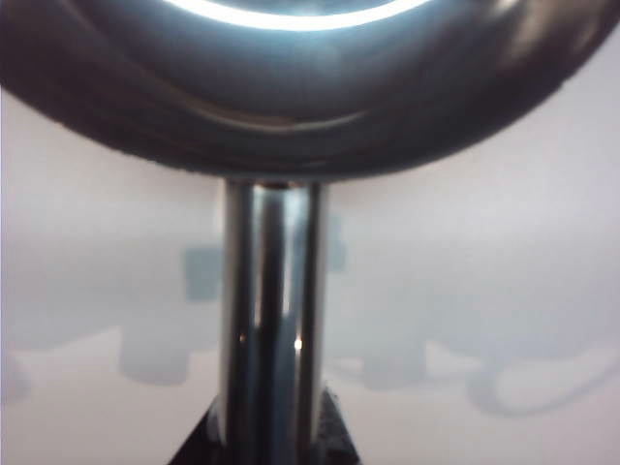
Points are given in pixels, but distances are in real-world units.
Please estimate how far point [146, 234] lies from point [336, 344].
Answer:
71 millimetres
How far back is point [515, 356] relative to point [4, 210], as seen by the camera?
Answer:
25 millimetres
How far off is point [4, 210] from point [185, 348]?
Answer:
68 millimetres
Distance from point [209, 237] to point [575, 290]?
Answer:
119 millimetres
